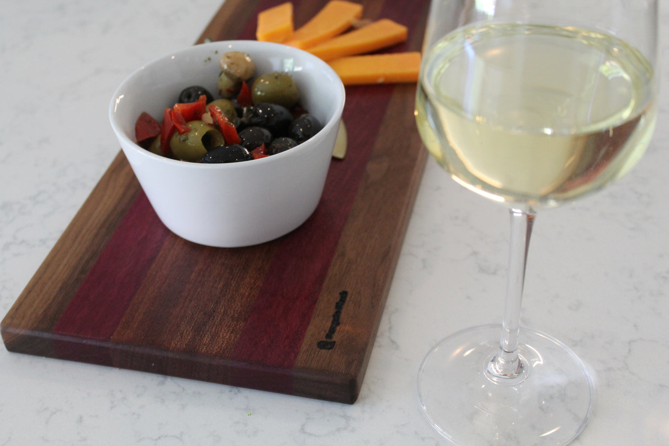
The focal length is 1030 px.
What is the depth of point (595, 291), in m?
0.462
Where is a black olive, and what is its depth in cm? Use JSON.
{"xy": [227, 154], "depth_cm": 45.4}
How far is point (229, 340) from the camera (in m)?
0.438
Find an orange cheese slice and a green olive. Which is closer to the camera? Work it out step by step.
Orange cheese slice: pixel (361, 40), depth ≈ 61.1 cm
Green olive: pixel (195, 141), depth ≈ 47.2 cm
Compare the depths: 47.2 < 61.1
Answer: green olive
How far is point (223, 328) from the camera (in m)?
0.444
